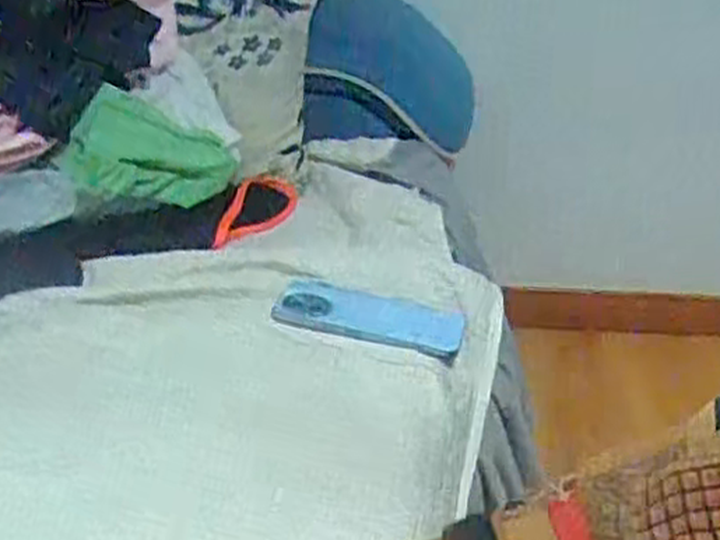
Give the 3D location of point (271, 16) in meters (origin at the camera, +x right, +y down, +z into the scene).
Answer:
(-0.104, -0.302, 1.074)

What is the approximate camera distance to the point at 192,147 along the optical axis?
3.055 ft

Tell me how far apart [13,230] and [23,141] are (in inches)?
3.40

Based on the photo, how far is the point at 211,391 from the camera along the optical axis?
713 mm

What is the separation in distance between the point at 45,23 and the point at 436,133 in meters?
0.711

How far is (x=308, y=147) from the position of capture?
3.512 ft

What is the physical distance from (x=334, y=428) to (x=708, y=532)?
0.389 meters

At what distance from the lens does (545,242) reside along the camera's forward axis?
1.214 meters

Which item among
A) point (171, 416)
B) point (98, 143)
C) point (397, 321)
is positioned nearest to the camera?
point (171, 416)

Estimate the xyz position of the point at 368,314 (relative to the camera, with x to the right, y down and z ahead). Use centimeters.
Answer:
(0.8, 3.8, 80.0)

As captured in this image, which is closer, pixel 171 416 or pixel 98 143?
pixel 171 416

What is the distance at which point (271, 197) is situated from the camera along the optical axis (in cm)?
100.2

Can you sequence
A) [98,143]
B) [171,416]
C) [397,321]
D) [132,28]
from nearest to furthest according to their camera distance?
[171,416] → [397,321] → [98,143] → [132,28]

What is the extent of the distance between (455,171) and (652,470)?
811 mm

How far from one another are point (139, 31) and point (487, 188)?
470mm

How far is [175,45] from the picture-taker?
105.3cm

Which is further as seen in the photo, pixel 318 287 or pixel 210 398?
pixel 318 287

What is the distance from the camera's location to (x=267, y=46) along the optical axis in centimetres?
105.3

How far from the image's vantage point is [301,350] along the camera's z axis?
29.50 inches

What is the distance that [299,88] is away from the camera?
1087mm

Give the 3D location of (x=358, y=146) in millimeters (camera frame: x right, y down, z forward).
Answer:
(-1, -150, 1092)

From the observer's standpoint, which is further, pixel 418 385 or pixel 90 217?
pixel 90 217
